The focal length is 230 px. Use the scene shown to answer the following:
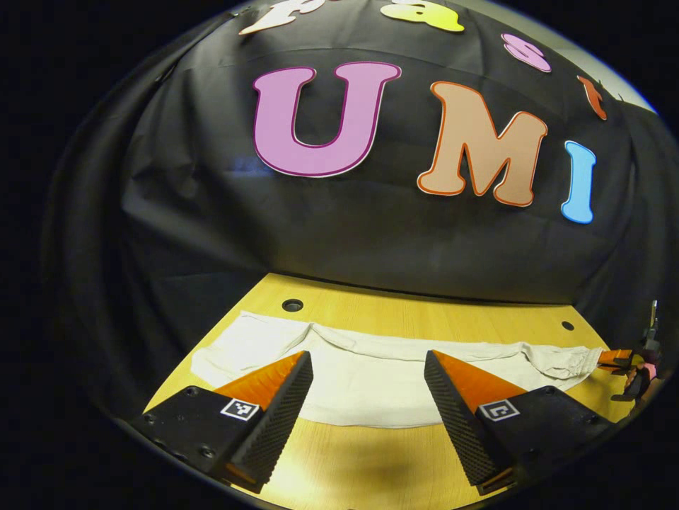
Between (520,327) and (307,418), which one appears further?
(520,327)

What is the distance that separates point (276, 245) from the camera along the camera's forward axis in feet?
1.828

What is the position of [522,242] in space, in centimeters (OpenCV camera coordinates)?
(43.8, -3.8, 41.6)

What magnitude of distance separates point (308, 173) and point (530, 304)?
0.752 m

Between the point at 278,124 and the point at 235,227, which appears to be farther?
the point at 235,227

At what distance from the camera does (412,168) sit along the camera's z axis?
15.16 inches

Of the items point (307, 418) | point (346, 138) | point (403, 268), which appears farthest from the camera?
point (403, 268)

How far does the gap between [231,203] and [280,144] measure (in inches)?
8.05

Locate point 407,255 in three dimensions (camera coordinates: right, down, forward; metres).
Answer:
(0.153, 0.001, 0.496)

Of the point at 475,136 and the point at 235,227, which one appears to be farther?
the point at 235,227

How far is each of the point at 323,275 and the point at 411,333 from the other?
27.7 centimetres

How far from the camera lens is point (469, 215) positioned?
41.4cm

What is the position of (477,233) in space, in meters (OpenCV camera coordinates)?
(0.301, -0.056, 0.431)

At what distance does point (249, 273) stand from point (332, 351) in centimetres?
38.6

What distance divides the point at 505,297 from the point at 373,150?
55.8 centimetres

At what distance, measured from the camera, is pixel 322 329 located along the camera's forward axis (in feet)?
1.338

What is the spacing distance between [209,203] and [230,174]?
110 millimetres

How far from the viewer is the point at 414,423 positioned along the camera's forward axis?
0.225 metres

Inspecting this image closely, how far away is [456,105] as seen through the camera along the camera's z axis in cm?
29.4

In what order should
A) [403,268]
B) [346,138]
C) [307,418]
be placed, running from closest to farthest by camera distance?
[307,418] → [346,138] → [403,268]

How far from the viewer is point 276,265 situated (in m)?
0.605

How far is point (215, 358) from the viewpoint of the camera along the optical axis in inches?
13.21

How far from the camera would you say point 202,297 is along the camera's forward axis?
57.6 centimetres
